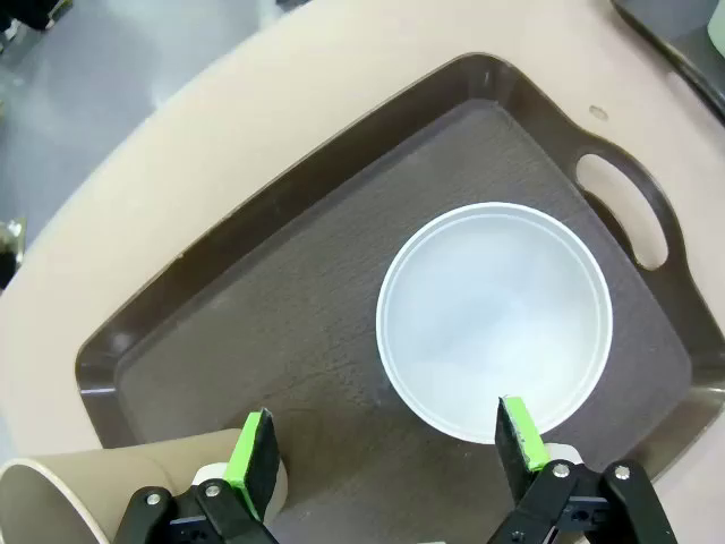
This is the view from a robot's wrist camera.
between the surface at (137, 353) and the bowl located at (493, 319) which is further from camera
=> The surface at (137, 353).
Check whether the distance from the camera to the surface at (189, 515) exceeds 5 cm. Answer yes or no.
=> Yes.
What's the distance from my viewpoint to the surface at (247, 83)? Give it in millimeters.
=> ~303 mm.
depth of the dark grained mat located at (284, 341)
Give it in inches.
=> ~9.9 in.
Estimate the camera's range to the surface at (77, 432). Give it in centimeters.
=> ~27.3 cm.
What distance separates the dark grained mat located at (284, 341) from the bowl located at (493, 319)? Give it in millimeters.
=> ~126 mm.
